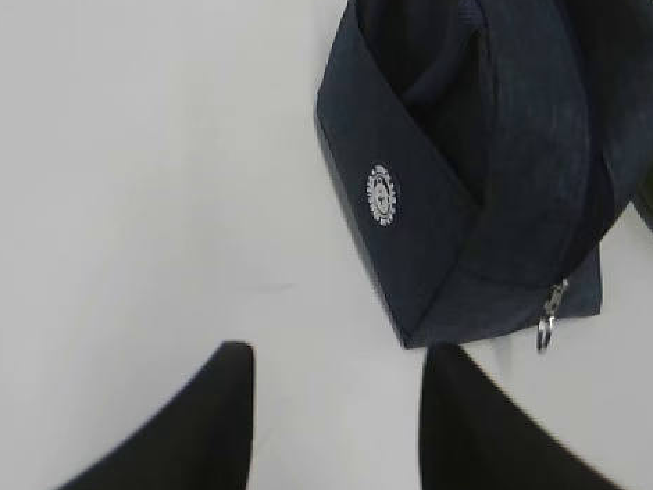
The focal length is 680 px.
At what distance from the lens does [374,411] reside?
367 millimetres

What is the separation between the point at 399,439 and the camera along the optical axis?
358 millimetres

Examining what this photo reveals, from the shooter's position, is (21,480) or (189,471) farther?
(21,480)

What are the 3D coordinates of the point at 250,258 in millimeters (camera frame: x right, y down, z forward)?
(-47, 9, 427)

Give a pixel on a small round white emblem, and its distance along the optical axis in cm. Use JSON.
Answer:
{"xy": [384, 193], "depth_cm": 37.9}

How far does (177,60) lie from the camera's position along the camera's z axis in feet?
1.79

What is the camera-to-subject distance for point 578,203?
275 millimetres

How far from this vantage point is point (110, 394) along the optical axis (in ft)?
1.22

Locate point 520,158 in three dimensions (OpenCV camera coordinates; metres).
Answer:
(0.076, -0.034, 0.266)

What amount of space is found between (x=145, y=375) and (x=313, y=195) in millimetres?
159

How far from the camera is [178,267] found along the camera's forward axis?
42.4 cm

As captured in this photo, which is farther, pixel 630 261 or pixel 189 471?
pixel 630 261

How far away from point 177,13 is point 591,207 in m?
0.43

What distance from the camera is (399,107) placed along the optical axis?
1.136 feet

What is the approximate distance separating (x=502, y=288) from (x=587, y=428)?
0.11 meters

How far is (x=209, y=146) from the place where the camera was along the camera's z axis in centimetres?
48.7

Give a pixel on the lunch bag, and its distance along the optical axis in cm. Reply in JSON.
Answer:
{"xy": [492, 132], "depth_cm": 26.3}

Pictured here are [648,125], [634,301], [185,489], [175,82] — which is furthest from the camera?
[175,82]

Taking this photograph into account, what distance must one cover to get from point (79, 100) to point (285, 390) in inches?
11.28
